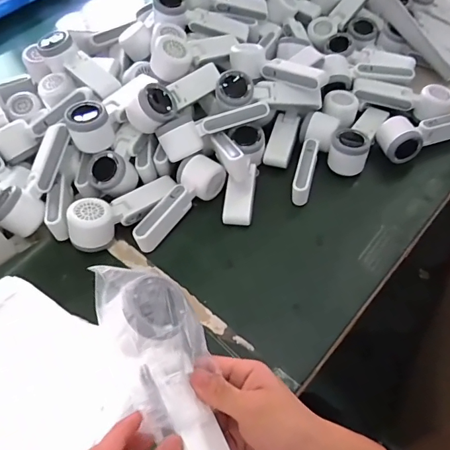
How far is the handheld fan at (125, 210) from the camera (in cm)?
59.4
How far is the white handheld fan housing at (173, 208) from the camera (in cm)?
60.1
